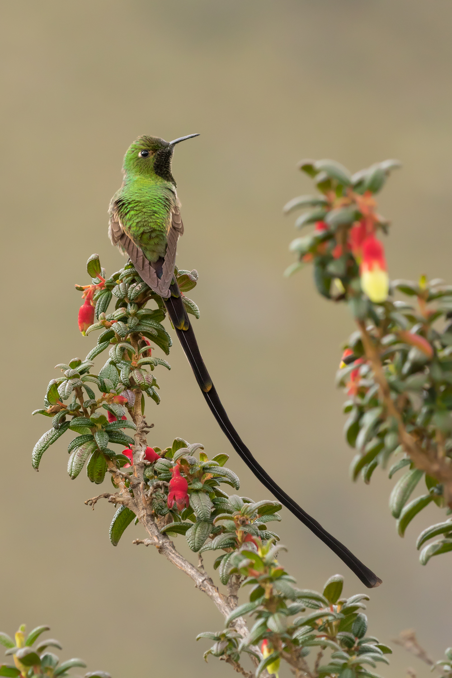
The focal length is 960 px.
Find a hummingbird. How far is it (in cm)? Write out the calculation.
Position in the image: (156, 266)
Edge pixels: (125, 154), (366, 585)
Span in pixels = √((366 − 125)² + (585 − 154)²) = 494 px
Actual span ≈ 21.0 cm
Distance = focal length × actual span ÷ span in pixels = 960 × 21.0 ÷ 494 = 40.8 cm
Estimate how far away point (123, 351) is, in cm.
33.4
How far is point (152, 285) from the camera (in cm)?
35.7
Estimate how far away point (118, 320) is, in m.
0.342
